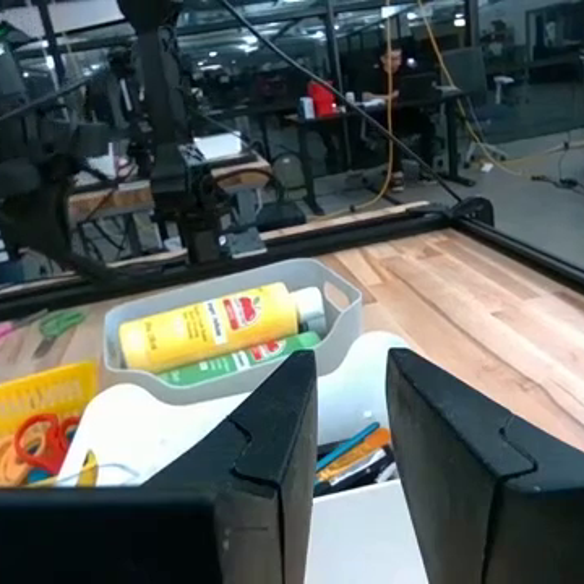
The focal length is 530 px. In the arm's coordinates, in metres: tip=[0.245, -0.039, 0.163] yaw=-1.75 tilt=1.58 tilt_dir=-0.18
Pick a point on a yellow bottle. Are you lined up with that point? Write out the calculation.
Yellow bottle: at (219, 325)
Spot straight below the gripper: below the image
Gap right in the image ≈ -0.100 m
Gap up in the image ≈ 0.277 m
Image right, in the arm's axes = (cos(yaw), sin(yaw)) = (cos(-1.75), sin(-1.75)) = (-0.178, -0.984)
Image up, in the arm's axes = (-sin(yaw), cos(yaw)) = (0.984, -0.178)
Move = gap right · image right + gap up · image up = -0.100 · (-0.178, -0.984) + 0.277 · (0.984, -0.178) = (0.290, 0.049) m
Target = tip + move = (0.245, -0.039) + (0.290, 0.049) = (0.535, 0.010) m
Distance to move = √(0.290² + 0.049²) = 0.294 m
Lined up (within 0.02 m)? 0.294 ≥ 0.02, so no
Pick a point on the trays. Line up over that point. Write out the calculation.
Trays: at (351, 365)
Spot straight below the gripper: below the image
Gap right in the image ≈ -0.006 m
Gap up in the image ≈ 0.210 m
Image right, in the arm's axes = (cos(yaw), sin(yaw)) = (cos(-1.75), sin(-1.75)) = (-0.178, -0.984)
Image up, in the arm's axes = (-sin(yaw), cos(yaw)) = (0.984, -0.178)
Move = gap right · image right + gap up · image up = -0.006 · (-0.178, -0.984) + 0.210 · (0.984, -0.178) = (0.208, -0.031) m
Target = tip + move = (0.245, -0.039) + (0.208, -0.031) = (0.453, -0.070) m
Distance to move = √(0.208² + (-0.031)²) = 0.210 m
Lined up before the move (within 0.02 m)? 0.210 ≥ 0.02, so no
